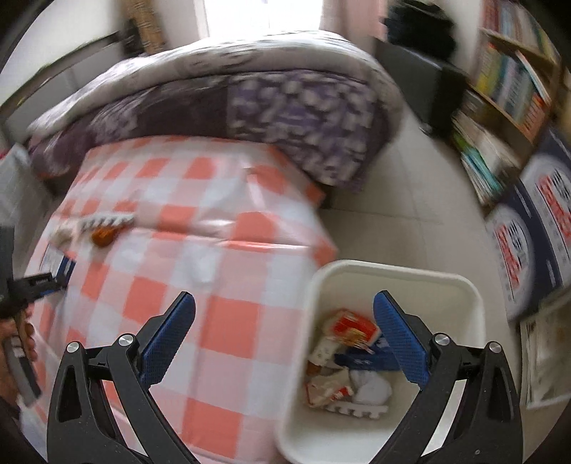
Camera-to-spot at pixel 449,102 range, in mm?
663
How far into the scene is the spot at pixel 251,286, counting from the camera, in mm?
220
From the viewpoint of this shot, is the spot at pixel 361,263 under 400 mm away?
yep
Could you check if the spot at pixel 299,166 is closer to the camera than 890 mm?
yep
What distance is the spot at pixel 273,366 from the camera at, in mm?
175
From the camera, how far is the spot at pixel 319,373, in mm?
346
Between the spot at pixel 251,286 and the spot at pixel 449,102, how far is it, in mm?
1114
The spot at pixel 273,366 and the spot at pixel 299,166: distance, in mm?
361
